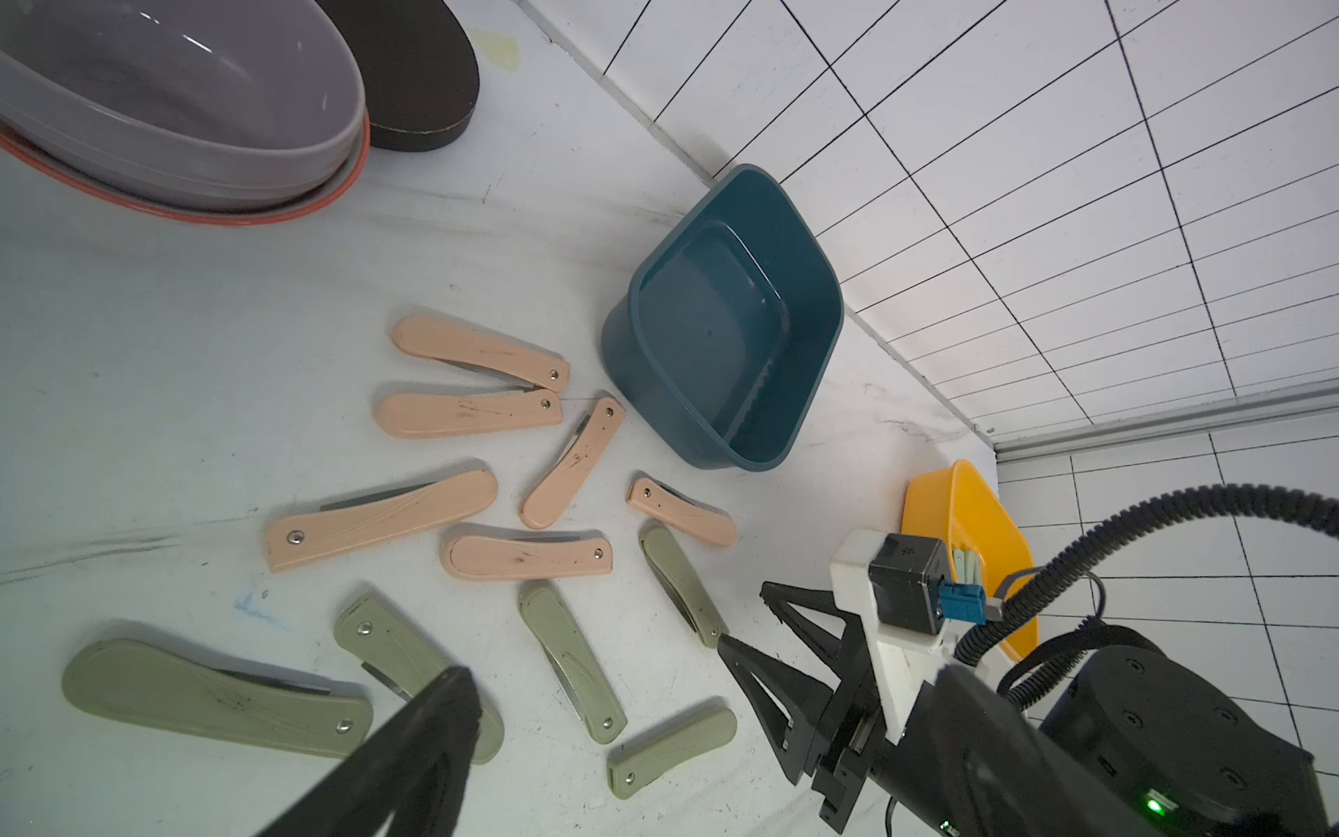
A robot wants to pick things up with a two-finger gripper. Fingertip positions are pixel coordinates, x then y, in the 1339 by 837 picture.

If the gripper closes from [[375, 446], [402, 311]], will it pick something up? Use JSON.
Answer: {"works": false, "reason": "slips"}

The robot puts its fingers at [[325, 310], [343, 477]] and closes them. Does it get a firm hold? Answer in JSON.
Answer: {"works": false, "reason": "misses"}

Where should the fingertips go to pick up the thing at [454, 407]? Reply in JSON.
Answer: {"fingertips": [[471, 451], [487, 329]]}

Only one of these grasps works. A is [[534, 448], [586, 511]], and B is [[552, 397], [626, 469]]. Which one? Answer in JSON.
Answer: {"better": "A", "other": "blocked"}

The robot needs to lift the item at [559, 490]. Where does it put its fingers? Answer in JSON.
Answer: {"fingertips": [[547, 441], [593, 488]]}

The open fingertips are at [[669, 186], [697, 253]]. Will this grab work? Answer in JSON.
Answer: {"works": true}

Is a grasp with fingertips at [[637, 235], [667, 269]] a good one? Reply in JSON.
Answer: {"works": true}

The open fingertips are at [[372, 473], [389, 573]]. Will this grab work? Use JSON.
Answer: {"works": true}

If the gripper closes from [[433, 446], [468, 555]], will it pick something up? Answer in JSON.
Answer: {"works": false, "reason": "blocked"}

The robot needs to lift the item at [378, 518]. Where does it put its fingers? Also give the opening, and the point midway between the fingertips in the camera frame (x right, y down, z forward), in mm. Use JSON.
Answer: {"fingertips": [[386, 476], [407, 563]], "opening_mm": 43, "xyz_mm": [-151, 47, 239]}

